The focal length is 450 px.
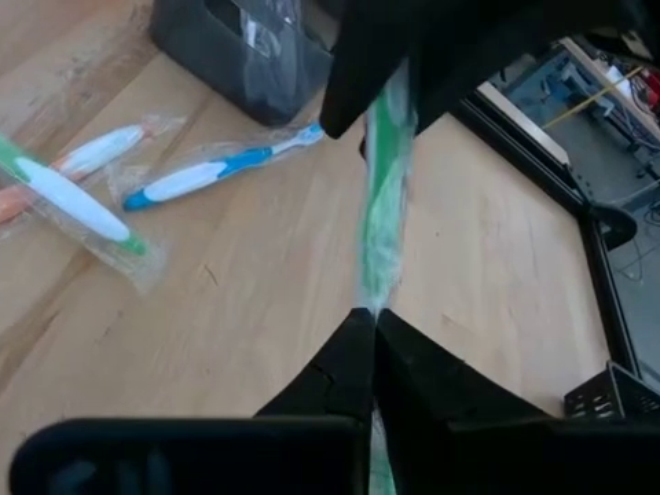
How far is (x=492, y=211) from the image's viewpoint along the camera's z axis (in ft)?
1.644

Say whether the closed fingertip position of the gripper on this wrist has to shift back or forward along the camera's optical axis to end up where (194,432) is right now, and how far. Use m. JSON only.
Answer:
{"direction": "back", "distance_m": 0.075}

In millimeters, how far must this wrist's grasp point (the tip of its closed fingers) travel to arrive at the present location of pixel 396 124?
56

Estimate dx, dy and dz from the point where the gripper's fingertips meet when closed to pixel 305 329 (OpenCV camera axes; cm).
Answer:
(-2.5, 3.1, 16.3)

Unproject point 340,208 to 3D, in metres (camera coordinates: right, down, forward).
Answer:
(0.008, -0.031, 0.348)

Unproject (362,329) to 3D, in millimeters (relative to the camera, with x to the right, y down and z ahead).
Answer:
(7, 17, 90)

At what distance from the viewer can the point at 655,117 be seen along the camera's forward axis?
216.1 cm

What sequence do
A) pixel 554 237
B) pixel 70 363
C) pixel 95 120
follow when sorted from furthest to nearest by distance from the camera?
pixel 554 237, pixel 95 120, pixel 70 363

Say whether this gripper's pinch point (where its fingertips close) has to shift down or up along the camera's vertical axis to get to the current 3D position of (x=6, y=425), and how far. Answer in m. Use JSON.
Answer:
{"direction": "down", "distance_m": 0.049}

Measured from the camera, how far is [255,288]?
265 mm

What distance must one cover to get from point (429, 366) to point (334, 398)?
0.019m

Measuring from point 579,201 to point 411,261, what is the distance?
39.3 centimetres

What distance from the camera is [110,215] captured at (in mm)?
217

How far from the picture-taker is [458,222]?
0.445 m

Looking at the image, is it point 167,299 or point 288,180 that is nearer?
point 167,299

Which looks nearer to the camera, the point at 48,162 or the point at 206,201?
the point at 48,162

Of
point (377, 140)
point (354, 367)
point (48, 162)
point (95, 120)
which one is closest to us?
point (354, 367)

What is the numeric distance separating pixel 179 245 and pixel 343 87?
15.8cm

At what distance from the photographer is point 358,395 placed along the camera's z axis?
0.207ft

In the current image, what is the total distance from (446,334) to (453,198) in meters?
0.169

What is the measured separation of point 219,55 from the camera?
30.9cm

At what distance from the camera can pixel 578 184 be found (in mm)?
649

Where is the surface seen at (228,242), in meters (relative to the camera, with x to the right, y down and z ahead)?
(-0.062, -0.003, 0.271)

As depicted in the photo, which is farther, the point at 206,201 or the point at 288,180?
the point at 288,180

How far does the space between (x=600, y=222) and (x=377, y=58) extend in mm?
633

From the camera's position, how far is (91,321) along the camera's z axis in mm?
203

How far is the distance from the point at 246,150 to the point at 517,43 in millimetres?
220
